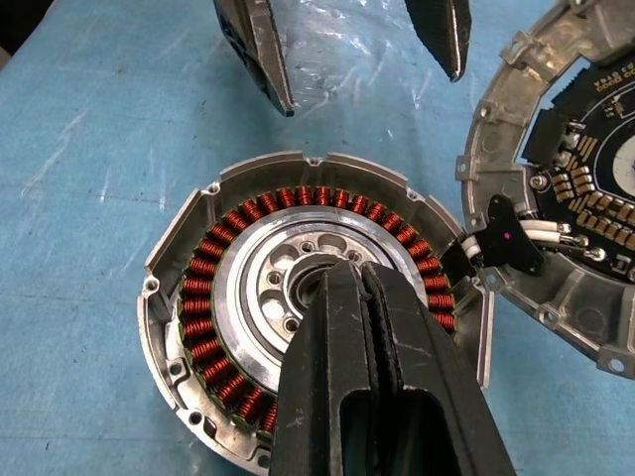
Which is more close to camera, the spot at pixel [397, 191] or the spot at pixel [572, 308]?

The spot at pixel [572, 308].

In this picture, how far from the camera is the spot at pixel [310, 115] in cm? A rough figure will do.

Around 19 centimetres.

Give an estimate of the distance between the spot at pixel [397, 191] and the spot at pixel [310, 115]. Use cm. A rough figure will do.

Around 8 centimetres.

